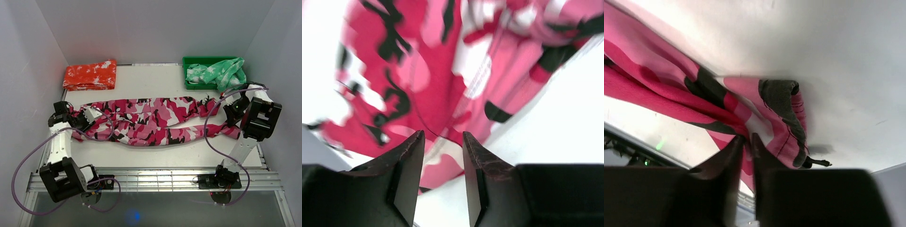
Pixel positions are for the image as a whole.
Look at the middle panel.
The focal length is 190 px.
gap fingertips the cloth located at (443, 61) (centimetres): 10.0
